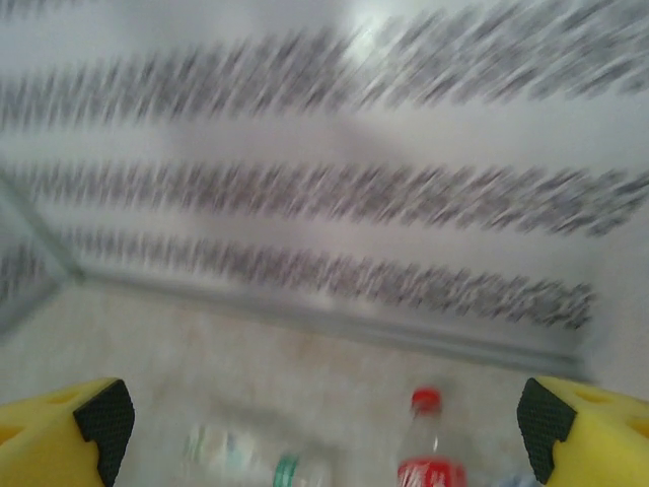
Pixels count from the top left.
[request] Taking the surface at (532, 44) as the closer one, how much farther is the surface at (50, 78)? A rough figure will do. Tell me briefly.
[reply] Close to 220 mm.
